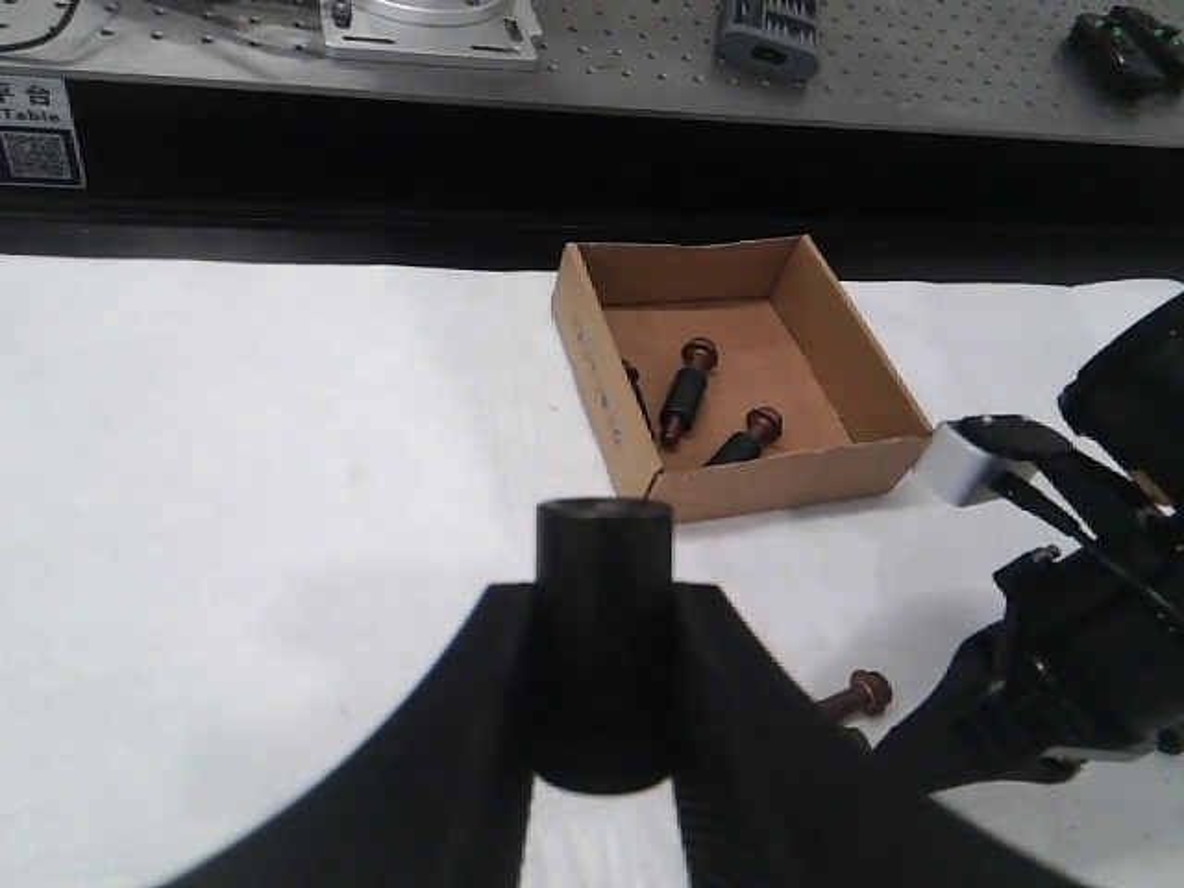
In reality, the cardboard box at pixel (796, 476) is 16 centimetres wide.
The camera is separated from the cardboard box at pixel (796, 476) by 43 centimetres.
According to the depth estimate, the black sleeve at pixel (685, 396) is 47 centimetres from the camera.
